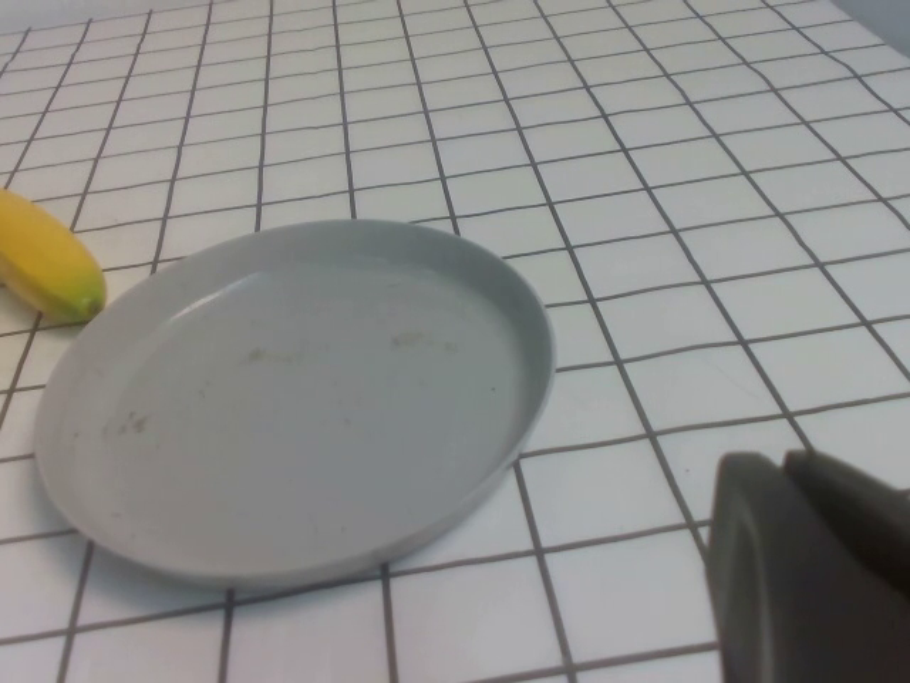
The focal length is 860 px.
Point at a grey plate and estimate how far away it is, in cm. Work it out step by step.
Pixel: (286, 411)
Opposite edges: (41, 469), (552, 341)
Apparent span = √((552 - 41)² + (469 - 341)²) = 527 px
Physical span ≈ 18.9 cm
Depth = focal length × physical span / apparent span = 860 × 18.9 / 527 = 30.8 cm
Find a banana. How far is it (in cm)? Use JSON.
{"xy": [49, 269], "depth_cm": 37.6}
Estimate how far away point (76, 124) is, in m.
0.559
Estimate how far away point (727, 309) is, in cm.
36.1
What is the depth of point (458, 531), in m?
0.287
